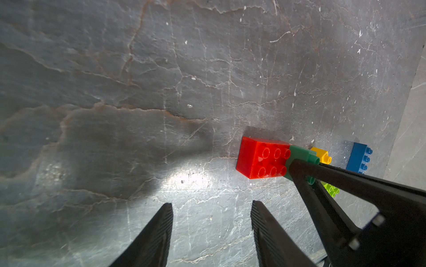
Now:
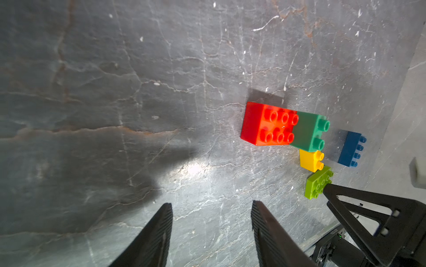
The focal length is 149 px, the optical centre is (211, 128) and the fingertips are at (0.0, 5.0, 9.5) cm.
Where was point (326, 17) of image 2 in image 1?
[330, 35]
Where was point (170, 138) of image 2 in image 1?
[199, 125]
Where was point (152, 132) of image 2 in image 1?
[186, 118]
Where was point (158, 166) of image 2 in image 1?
[187, 149]
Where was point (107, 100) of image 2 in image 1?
[156, 87]
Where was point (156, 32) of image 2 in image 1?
[197, 38]
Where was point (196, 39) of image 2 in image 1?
[225, 46]
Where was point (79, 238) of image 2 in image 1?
[122, 204]
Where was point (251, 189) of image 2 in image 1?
[263, 185]
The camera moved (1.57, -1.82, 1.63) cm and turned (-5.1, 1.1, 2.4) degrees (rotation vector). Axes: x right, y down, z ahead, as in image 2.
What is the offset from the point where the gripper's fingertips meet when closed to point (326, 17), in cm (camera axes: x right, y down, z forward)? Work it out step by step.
Match in image 1: (330, 35)
Lens distortion: small
Without the rotation = (330, 35) rotated by (5.1, -1.1, -2.4) degrees = (328, 12)
Parallax in y = 12 - 17 = -5 px, too small to triangulate
Depth ≈ 16.7 cm
Right of the camera ≈ 12.9 cm
Down from the camera ≈ -11.7 cm
Offset = (right, down, depth) - fingertips = (12.9, -11.7, 16.7) - (0.0, 5.0, 9.5) = (12.9, -16.7, 7.2) cm
Would closing now pinch that exact spot? no
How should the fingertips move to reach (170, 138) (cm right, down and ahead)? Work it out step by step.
Match in image 1: (199, 125)
Lens distortion: small
Without the rotation = (199, 125) rotated by (5.1, -1.1, -2.4) degrees = (196, 112)
Parallax in x = 196 - 170 = 26 px
Pixels from centre = 196 - 211 = -15 px
Depth = (focal length × move right - pixels from centre × move ahead) / parallax = (149 × 1.57 - (-15) × 1.63) / 26 = (233.93 - (-24.45)) / 26 = 258.38 / 26 = 9.9 cm
Right of the camera = (x - centre x) × depth / focal length = (170 - 211) × 9.9 / 149 = -2.7 cm
Down from the camera = (y - centre y) × depth / focal length = (138 - 128) × 9.9 / 149 = 0.7 cm
Offset = (right, down, depth) - fingertips = (-2.7, 0.7, 9.9) - (0.0, 5.0, 9.5) = (-2.7, -4.3, 0.4) cm
Would closing now pinch that exact spot? no
